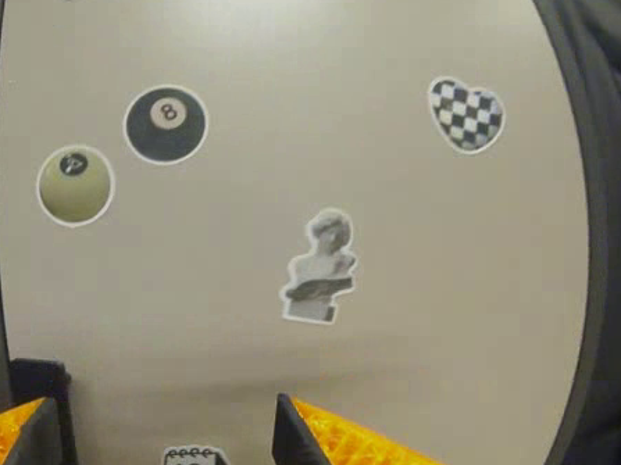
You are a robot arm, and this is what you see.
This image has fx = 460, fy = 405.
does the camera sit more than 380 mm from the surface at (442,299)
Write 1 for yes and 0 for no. 0
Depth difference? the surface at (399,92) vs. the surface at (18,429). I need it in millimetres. 135 mm
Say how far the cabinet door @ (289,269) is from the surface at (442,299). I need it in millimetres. 89 mm
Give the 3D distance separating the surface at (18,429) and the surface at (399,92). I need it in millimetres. 250 mm
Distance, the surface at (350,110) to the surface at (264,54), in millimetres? 59 mm
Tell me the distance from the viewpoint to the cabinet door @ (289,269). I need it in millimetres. 230 mm
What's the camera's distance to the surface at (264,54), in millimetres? 228 mm
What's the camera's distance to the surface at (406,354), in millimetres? 238 mm
